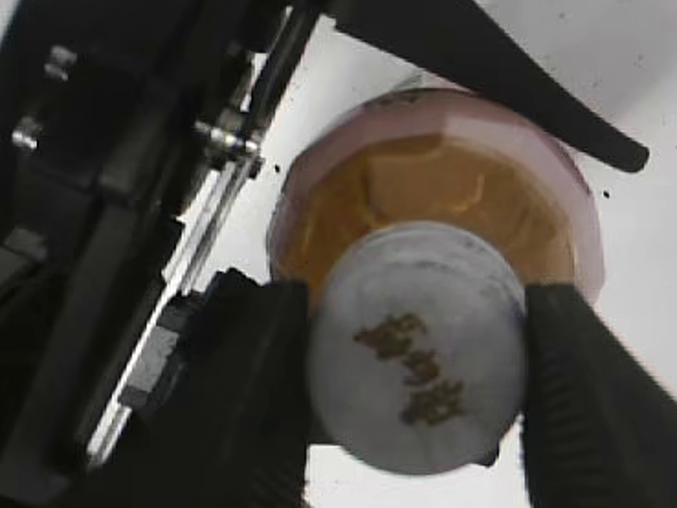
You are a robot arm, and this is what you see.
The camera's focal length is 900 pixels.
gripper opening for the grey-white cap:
1.0 inches.
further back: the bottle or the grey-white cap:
The bottle.
